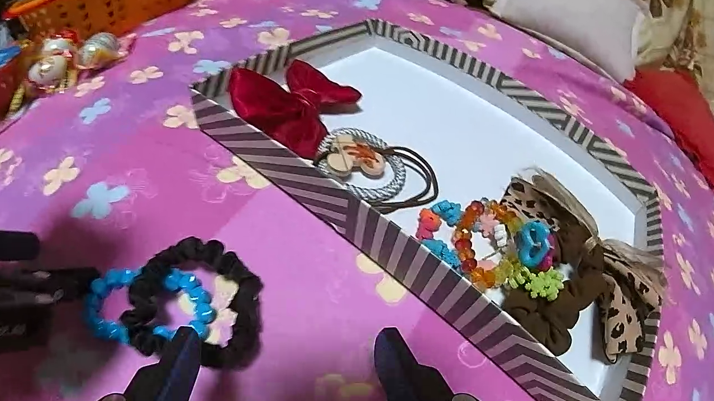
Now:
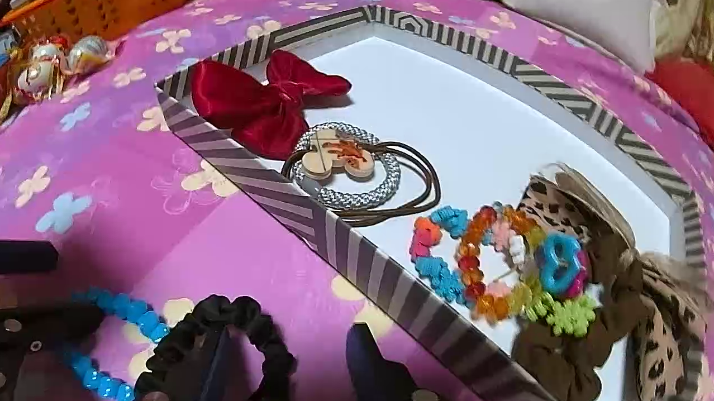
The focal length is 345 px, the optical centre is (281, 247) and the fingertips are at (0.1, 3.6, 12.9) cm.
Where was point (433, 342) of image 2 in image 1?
[439, 303]
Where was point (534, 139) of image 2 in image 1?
[514, 146]
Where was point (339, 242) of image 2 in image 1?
[369, 226]
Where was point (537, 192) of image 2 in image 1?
[516, 190]
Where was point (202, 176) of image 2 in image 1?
[235, 170]
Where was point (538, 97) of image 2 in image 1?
[520, 109]
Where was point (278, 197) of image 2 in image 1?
[314, 189]
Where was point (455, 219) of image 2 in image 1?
[451, 211]
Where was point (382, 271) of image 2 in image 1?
[403, 248]
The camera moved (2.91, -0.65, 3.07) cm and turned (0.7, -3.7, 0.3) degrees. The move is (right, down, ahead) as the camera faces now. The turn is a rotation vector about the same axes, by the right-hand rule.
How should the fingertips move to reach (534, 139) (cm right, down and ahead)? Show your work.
Match in image 1: (514, 146)
Lens distortion: too large to triangulate
Depth ~ 18.4 cm
Right of the camera ~ 17.6 cm
Down from the camera ~ -7.5 cm
Offset = (right, down, depth) - fingertips = (17.6, -7.5, 18.4) - (0.1, 3.6, 12.9) = (17.5, -11.1, 5.5) cm
Is that point where the fingertips would close? no
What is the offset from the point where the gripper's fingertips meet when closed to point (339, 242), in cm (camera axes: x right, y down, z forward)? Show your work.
Match in image 1: (369, 226)
Lens distortion: small
Corrected for the turn = (369, 226) rotated by (-0.7, 3.7, -0.3) degrees = (393, 229)
Parallax in x = 393 - 339 = 54 px
Pixels from centre = 393 - 281 = 112 px
Depth = (focal length * move right - pixels from centre * move ahead) / parallax = (345 * 2.91 - 112 * 3.07) / 54 = (1003.95 - 343.84) / 54 = 660.11 / 54 = 12.2 cm
Right of the camera = (x - centre x) * depth / focal length = (339 - 281) * 12.2 / 345 = 2.1 cm
Down from the camera = (y - centre y) * depth / focal length = (242 - 247) * 12.2 / 345 = -0.2 cm
Offset = (right, down, depth) - fingertips = (2.1, -0.2, 12.2) - (0.1, 3.6, 12.9) = (2.0, -3.8, -0.7) cm
Is that point where the fingertips would close? no
